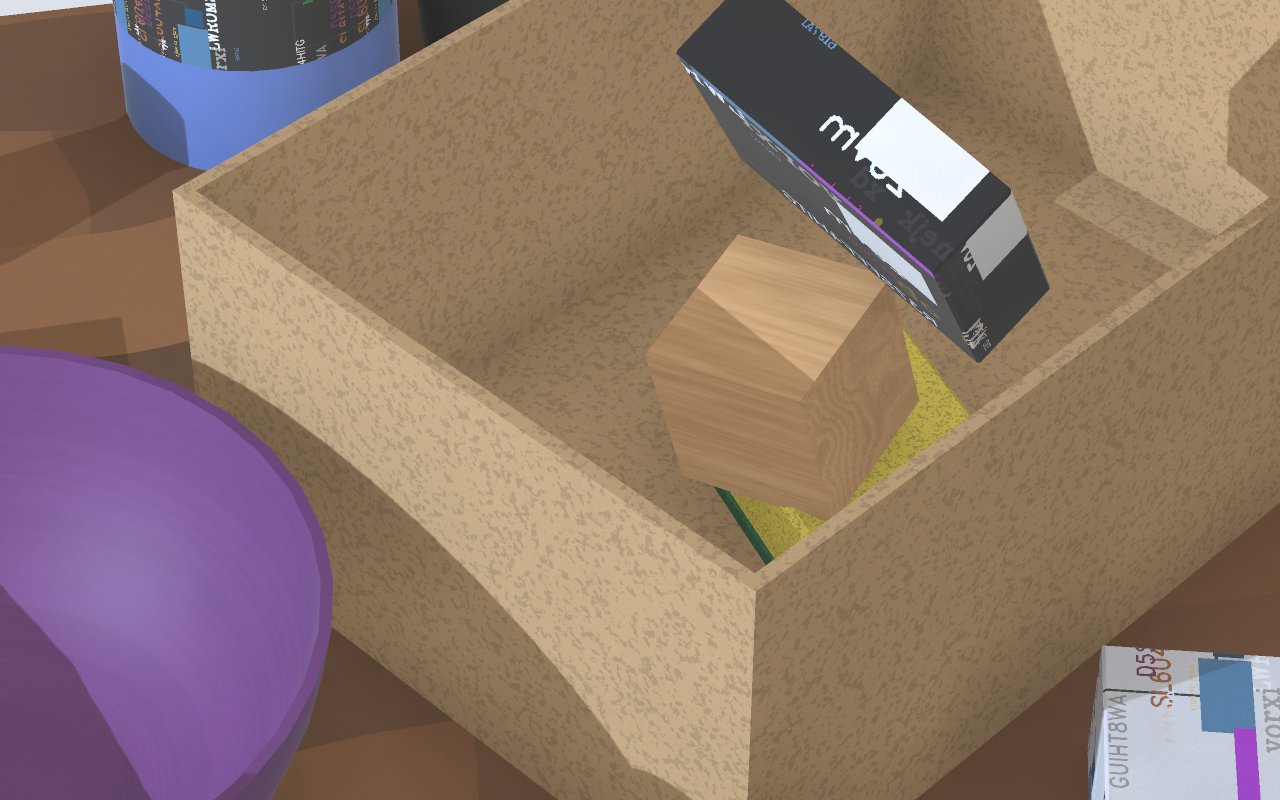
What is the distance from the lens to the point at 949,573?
791 mm

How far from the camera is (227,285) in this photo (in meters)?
0.833

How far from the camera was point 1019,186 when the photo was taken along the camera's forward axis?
1021 millimetres

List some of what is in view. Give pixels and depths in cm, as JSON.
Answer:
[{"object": "box", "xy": [868, 170], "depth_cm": 78.5}]

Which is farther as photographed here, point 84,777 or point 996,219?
point 84,777

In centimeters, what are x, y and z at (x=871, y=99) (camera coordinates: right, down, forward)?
(5.5, -7.2, 79.0)

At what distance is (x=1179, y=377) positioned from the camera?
0.832 m

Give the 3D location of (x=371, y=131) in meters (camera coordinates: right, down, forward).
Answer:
(-0.070, -0.070, 0.869)

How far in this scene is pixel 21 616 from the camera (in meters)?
0.866

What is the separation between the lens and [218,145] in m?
1.022

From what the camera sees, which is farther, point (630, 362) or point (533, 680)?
point (630, 362)

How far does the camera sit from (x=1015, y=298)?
0.829 meters

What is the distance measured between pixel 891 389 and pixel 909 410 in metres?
0.015

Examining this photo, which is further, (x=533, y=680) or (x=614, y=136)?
(x=614, y=136)

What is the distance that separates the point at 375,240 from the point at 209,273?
0.068 meters

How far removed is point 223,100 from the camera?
3.312 feet

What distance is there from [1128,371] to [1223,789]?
0.339 feet

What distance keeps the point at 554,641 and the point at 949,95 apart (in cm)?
32.2
